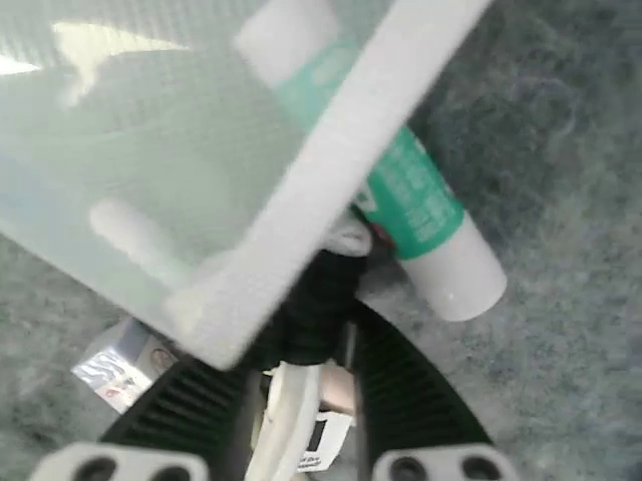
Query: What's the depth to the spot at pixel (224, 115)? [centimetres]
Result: 11.0 centimetres from the camera.
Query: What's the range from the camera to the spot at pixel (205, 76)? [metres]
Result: It's 0.106 metres away.
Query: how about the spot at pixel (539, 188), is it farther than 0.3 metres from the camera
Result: No.
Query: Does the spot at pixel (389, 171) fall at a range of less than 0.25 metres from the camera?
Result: Yes.
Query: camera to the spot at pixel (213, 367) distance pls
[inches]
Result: 3.9 inches from the camera.
